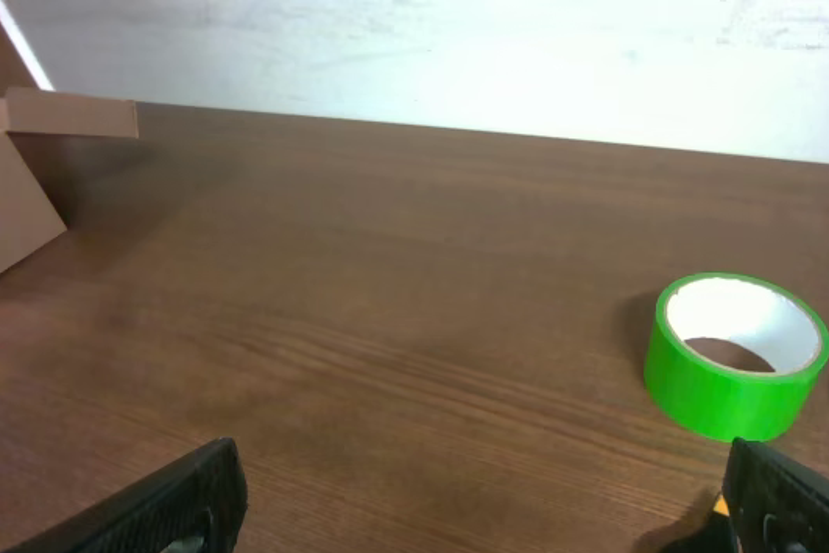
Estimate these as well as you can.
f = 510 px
right of the claw: the green tape roll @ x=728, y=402?
(A) Yes
(B) No
A
